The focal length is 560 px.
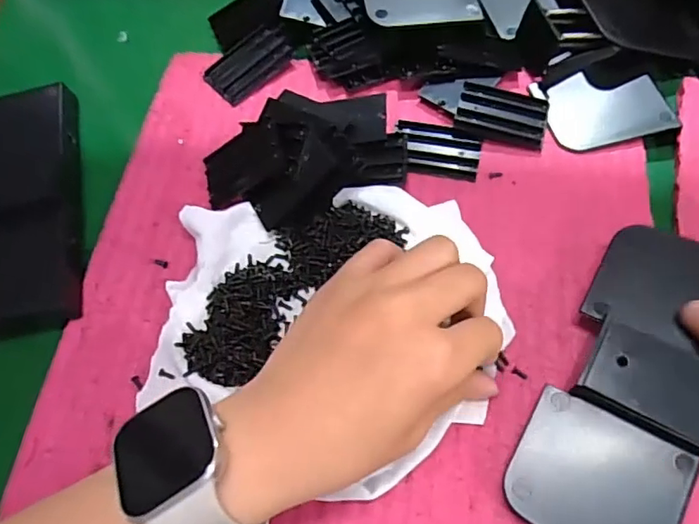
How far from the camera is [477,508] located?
0.250m

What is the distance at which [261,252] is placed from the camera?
314mm

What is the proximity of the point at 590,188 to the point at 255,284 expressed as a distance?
197 millimetres

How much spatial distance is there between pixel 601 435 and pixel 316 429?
12.9 cm

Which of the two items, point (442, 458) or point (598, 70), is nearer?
point (442, 458)

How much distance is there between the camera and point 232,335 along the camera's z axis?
286mm

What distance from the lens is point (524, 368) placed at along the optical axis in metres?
0.276

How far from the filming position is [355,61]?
357 mm

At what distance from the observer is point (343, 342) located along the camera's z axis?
0.219m

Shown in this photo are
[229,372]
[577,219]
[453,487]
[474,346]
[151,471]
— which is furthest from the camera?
[577,219]

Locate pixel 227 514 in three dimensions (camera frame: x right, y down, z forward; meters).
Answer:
(-0.044, 0.091, 0.203)

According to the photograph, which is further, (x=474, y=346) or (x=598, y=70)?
(x=598, y=70)

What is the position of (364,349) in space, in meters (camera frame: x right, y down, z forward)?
(0.006, 0.034, 0.214)

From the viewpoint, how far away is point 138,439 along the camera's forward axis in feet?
0.707

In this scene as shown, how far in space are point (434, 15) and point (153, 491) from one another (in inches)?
11.68

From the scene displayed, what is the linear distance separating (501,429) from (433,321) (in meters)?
0.084

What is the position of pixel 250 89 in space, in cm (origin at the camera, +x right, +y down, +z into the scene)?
(-6.5, -11.4, 37.3)

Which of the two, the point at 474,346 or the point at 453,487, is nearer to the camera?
the point at 474,346

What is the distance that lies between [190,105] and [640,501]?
335 millimetres

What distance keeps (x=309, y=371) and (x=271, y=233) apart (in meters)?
0.118

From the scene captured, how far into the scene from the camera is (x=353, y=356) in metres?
0.214

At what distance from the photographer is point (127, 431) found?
22.0 cm

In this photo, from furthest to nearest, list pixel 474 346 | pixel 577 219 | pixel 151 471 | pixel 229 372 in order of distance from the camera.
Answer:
pixel 577 219, pixel 229 372, pixel 474 346, pixel 151 471
